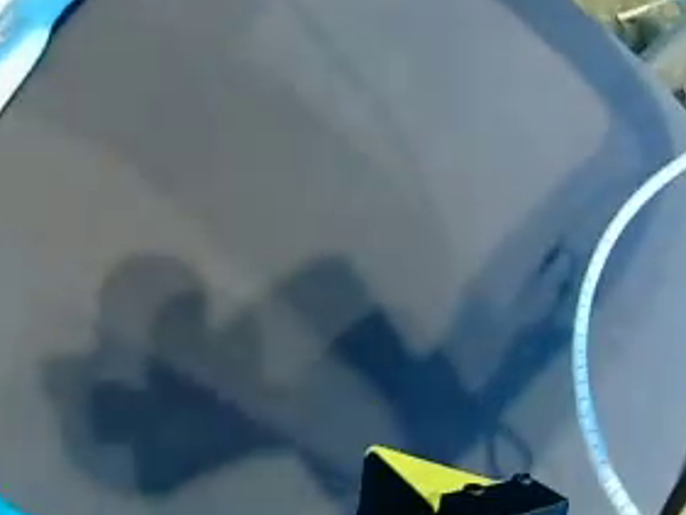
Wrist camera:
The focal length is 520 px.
I'm trying to tell which is farther from the camera, the surface at 137,511 or the surface at 411,333.
Answer:
the surface at 411,333
Does the gap between the lens and the surface at 367,32 exceed 20 cm? Answer yes or no.
Answer:
yes
The surface at 59,84 is how far from the camera? Roughly is fine.
Answer:
30 cm
Camera-to-surface at 20,8 range? Roughly is fine.
Answer:
25 cm
